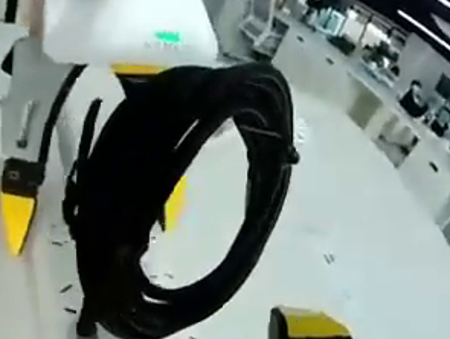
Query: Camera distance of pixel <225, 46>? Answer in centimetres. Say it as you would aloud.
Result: Three hundred fifty-six centimetres
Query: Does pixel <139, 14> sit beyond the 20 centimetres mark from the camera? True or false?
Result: False
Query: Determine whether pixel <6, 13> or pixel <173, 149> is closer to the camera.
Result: Pixel <173, 149>
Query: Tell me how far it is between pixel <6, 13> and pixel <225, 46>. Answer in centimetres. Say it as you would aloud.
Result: Three hundred twelve centimetres
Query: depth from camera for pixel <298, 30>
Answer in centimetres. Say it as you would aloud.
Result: Two hundred seventy-three centimetres
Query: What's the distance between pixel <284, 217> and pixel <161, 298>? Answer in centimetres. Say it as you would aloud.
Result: Twenty-seven centimetres
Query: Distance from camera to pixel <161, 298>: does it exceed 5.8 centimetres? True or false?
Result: True
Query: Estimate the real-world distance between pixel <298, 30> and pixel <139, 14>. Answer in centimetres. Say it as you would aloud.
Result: Two hundred ninety-eight centimetres
